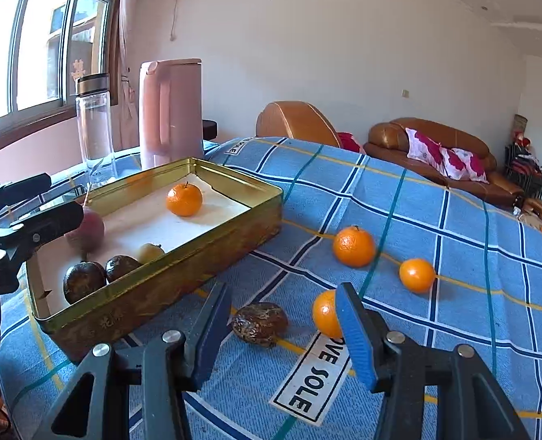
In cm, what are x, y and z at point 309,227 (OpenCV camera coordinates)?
(4.9, 1.0, 31.8)

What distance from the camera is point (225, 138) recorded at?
245.7cm

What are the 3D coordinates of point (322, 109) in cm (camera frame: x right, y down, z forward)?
(52.3, -115.0, 236.9)

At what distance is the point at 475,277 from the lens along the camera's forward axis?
0.225 metres

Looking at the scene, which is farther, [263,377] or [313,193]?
[313,193]

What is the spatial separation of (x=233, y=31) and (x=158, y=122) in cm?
225.9

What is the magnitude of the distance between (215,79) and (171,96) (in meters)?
2.139

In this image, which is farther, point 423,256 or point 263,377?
point 423,256

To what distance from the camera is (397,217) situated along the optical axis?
1.032 feet

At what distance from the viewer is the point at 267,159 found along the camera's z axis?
43.2 cm

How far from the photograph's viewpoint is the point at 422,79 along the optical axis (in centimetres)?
217.5

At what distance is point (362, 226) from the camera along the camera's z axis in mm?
309

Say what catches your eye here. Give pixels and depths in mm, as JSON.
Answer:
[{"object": "blue checked cloth", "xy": [462, 269], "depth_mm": 238}, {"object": "wrinkled brown fruit", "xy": [260, 325], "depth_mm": 160}, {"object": "gold tin tray", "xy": [214, 244], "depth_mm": 217}]

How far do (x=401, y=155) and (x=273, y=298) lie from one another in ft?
7.498

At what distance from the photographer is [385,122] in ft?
7.850

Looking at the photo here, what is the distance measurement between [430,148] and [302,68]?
4.843ft

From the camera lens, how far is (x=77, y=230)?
20.9cm

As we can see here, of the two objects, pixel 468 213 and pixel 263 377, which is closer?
pixel 263 377
